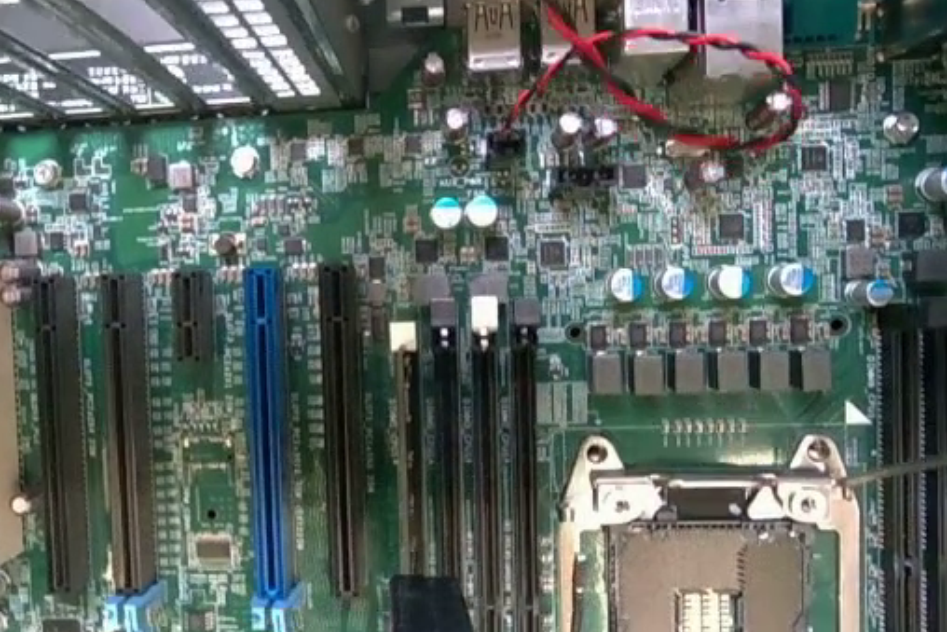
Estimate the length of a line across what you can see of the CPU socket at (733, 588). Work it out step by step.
Physical size ~ 7.7 cm
Opposite edges: (560, 588), (860, 588)
Apparent size = 860 - 560 = 300 px
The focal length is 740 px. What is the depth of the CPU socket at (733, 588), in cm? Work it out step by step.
Depth = focal length * physical size / apparent size = 740 * 7.7 / 300 = 19.0 cm
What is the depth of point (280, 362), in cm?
20.0
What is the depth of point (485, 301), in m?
0.182
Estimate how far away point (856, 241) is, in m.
0.188
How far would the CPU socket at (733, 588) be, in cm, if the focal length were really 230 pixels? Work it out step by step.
Depth = focal length * physical size / apparent size = 230 * 7.7 / 300 = 5.9 cm
